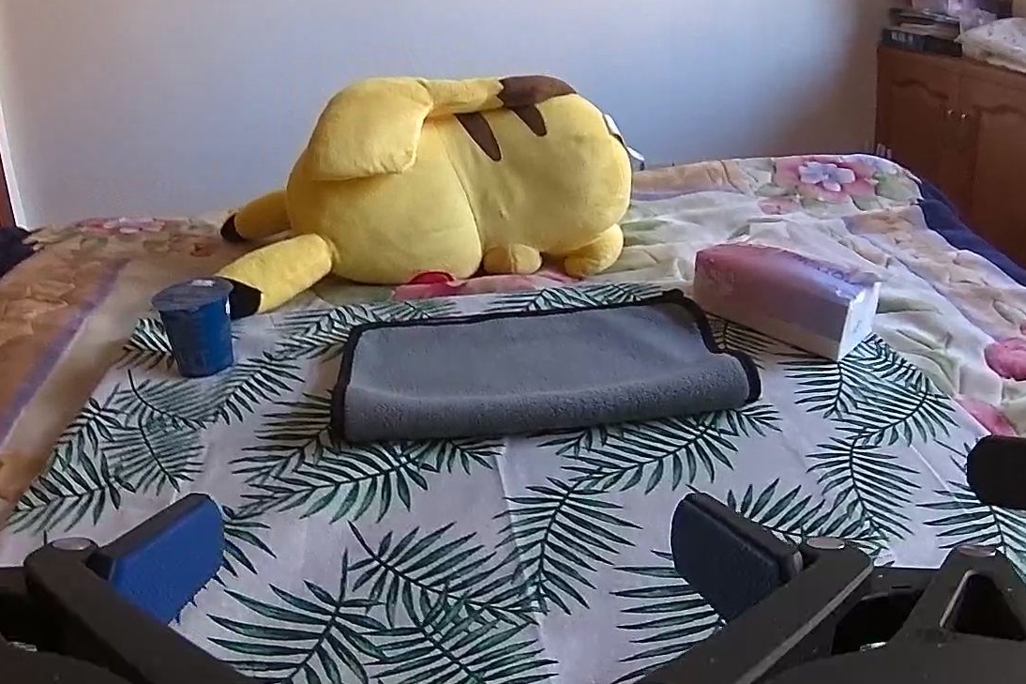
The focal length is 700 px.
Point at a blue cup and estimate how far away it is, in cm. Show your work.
Pixel: (194, 326)
Edges: (191, 280), (194, 377)
Size in pixels = √((194 − 191)² + (377 − 280)²) = 97 px
Real size ≈ 7.6 cm
Depth = focal length × real size ÷ size in pixels = 700 × 7.6 ÷ 97 = 54.8 cm
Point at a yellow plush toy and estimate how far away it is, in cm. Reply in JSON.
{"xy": [455, 195], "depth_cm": 69.0}
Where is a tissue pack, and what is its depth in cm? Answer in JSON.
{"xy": [783, 298], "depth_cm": 50.7}
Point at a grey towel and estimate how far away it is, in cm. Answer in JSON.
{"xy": [530, 369], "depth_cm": 48.6}
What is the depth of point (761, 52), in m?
1.550
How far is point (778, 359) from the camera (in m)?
0.496
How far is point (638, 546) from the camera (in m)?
0.332
